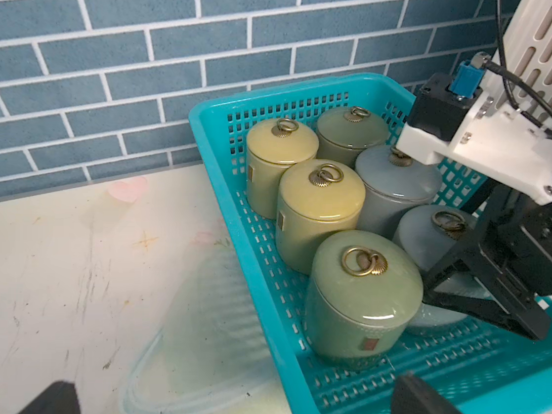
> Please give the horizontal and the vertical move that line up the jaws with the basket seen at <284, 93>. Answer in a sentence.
Translate 2.4 in right and 0.3 in up.
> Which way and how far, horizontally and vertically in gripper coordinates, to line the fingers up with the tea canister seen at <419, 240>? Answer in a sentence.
Go 5.9 in right and 2.6 in down.
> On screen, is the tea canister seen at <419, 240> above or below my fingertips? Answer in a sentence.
The tea canister seen at <419, 240> appears above the fingertips in the photo.
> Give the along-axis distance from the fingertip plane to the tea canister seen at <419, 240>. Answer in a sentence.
It's 6.4 in.
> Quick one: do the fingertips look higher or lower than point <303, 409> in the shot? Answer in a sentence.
In the shot, the fingertips appear higher than point <303, 409>.
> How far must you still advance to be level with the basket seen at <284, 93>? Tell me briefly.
14.0 in in the pointing direction.
